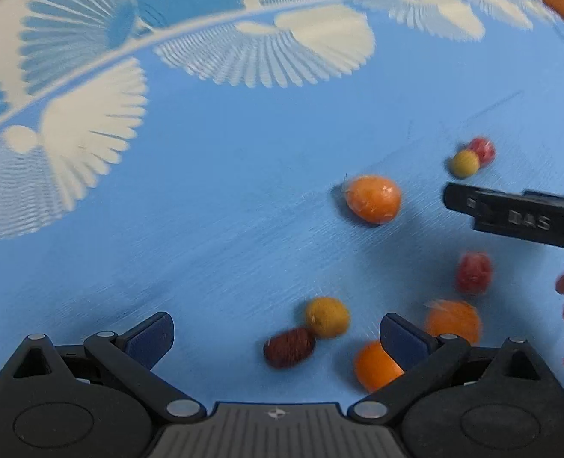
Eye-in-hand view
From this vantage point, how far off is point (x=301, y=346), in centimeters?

17.9

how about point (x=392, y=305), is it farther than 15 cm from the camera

Yep.

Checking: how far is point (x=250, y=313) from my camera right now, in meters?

0.198

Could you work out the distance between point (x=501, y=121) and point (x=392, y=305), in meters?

0.269

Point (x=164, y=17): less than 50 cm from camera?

Yep.

